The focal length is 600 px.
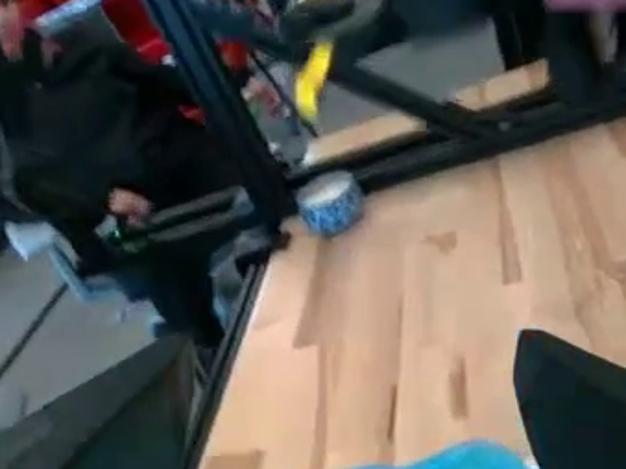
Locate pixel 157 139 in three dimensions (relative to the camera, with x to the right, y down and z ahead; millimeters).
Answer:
(-192, -117, 743)

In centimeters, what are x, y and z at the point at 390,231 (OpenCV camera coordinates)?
(6.8, -0.2, 53.4)

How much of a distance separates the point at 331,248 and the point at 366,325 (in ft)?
0.414

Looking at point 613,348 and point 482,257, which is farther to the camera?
point 482,257

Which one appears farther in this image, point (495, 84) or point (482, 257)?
point (495, 84)

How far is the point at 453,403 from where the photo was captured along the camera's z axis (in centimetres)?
35.0

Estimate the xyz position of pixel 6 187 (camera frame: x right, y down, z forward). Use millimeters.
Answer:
(-341, -52, 661)

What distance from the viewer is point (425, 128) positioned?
2.071 ft

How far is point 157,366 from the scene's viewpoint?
0.274 ft

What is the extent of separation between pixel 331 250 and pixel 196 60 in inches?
8.41

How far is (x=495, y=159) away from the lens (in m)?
0.561

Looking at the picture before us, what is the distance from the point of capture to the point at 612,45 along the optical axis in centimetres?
29.8

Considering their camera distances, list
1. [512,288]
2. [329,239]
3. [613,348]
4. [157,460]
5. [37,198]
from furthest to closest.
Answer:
[37,198] > [329,239] > [512,288] > [613,348] > [157,460]

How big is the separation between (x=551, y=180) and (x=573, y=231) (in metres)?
0.076

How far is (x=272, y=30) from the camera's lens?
555 mm

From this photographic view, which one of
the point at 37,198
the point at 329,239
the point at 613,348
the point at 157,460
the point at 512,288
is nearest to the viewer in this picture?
the point at 157,460

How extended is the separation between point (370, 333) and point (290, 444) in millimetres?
100

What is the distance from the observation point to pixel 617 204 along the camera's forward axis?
0.436 meters

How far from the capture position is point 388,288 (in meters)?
0.467

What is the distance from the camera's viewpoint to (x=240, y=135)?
0.592 m

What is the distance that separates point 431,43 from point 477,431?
20.5 cm

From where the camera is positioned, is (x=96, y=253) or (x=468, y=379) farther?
(x=96, y=253)

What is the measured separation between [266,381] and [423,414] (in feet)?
0.430
